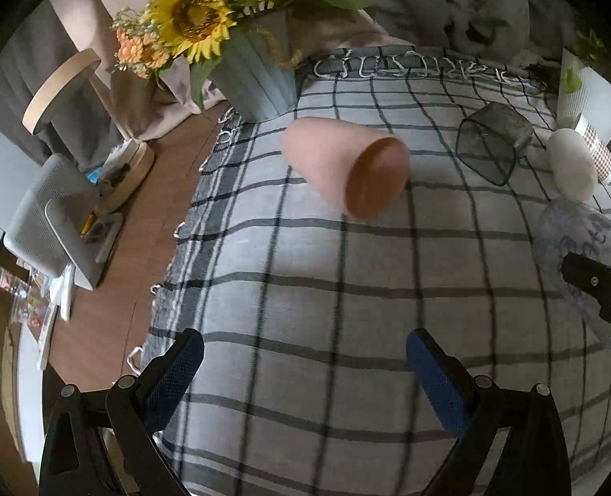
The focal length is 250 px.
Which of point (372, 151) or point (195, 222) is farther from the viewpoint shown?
point (195, 222)

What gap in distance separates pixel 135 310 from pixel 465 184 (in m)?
0.382

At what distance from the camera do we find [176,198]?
1.015 feet

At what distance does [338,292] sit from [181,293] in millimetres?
153

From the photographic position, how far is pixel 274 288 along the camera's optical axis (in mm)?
196

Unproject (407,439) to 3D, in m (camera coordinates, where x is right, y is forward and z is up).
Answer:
(0.068, 0.116, -0.126)

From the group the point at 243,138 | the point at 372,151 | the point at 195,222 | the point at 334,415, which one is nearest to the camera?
the point at 334,415

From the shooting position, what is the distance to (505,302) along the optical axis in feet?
0.457

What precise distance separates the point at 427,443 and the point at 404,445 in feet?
0.053

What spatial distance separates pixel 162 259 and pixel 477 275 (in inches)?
12.63

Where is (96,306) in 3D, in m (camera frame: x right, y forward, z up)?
(-0.313, 0.260, -0.082)

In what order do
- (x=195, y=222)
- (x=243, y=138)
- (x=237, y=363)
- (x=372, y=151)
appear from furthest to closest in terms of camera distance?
(x=243, y=138) → (x=195, y=222) → (x=372, y=151) → (x=237, y=363)

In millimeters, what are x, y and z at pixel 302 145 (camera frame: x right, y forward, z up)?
(-3, 196, 87)

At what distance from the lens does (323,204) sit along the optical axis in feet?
0.731

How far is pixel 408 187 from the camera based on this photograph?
21.1 centimetres

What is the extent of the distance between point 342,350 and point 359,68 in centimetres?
43.4

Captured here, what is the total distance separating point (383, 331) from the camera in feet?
0.521

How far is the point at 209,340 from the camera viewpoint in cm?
18.8

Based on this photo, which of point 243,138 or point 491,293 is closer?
point 491,293

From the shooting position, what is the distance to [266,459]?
0.422ft

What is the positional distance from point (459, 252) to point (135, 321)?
0.336m

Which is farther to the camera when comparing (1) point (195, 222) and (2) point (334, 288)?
(1) point (195, 222)

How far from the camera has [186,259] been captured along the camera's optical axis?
0.236m
